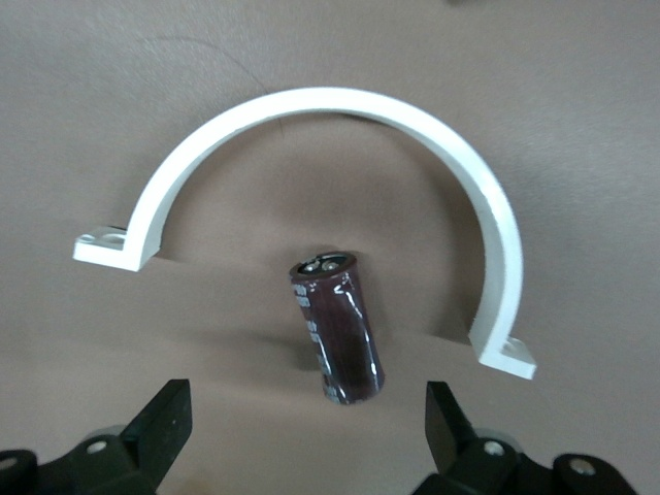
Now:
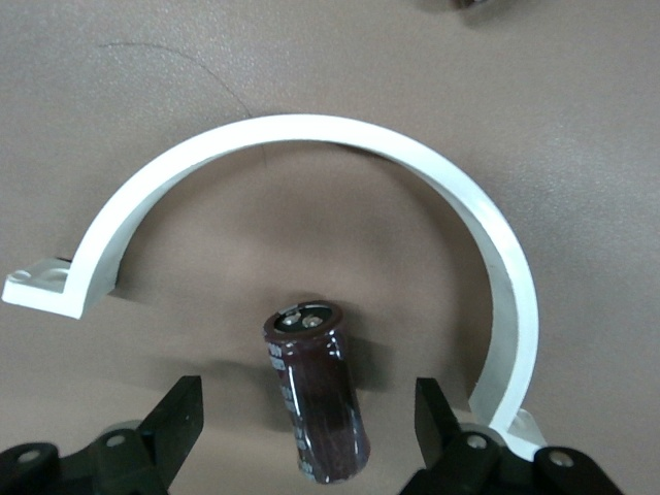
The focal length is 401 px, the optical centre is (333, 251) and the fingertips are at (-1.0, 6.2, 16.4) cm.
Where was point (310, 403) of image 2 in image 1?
[332, 334]
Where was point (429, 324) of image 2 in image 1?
[430, 268]
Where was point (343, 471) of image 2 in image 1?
[362, 393]
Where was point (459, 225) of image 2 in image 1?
[451, 178]
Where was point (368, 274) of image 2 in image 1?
[375, 226]
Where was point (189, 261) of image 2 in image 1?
[221, 223]
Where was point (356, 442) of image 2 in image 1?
[372, 368]
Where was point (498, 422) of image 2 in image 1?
[491, 346]
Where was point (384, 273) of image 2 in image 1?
[389, 225]
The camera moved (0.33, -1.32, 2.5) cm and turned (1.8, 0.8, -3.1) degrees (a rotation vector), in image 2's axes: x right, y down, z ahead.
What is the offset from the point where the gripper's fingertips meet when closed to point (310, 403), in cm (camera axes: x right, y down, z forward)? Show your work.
Match in image 1: (332, 334)
Lens distortion: small
With the camera's turn undone = (332, 334) rotated by (-1.8, -0.8, 3.1) degrees = (322, 347)
Shift in y = 347 - 403 = -56 px
Pixels from centre = 347 - 251 = 96 px
Depth = (focal length * move down - pixels from centre * move ahead) / shift = (401 * (-1.32) - 96 * 2.5) / (-56) = (-529.32 - 240) / (-56) = -769.32 / (-56) = 13.7 cm
Right of the camera = (x - centre x) * depth / focal length = (310 - 333) * 13.7 / 401 = -0.8 cm
Down from the camera = (y - centre y) * depth / focal length = (403 - 251) * 13.7 / 401 = 5.2 cm
Offset = (right, down, depth) - fingertips = (-0.8, 5.2, 13.7) - (-1.0, 6.2, 16.4) = (0.2, -1.0, -2.7) cm
If I closed now, would that point be between the fingertips? maybe
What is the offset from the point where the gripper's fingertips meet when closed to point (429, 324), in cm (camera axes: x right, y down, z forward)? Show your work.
Match in image 1: (430, 268)
Lens distortion: small
With the camera's turn undone = (430, 268) rotated by (-1.8, -0.8, 3.1) degrees = (423, 286)
Shift in y = 286 - 324 = -38 px
Pixels from centre = 286 - 251 = 35 px
Depth = (focal length * move down - pixels from centre * move ahead) / shift = (401 * (-1.32) - 35 * 2.5) / (-38) = (-529.32 - 87.5) / (-38) = -616.82 / (-38) = 16.2 cm
Right of the camera = (x - centre x) * depth / focal length = (429 - 333) * 16.2 / 401 = 3.9 cm
Down from the camera = (y - centre y) * depth / focal length = (324 - 251) * 16.2 / 401 = 2.9 cm
Offset = (right, down, depth) - fingertips = (3.9, 2.9, 16.2) - (-1.0, 6.2, 16.4) = (4.9, -3.3, -0.2) cm
If I closed now, would that point be between the fingertips? no
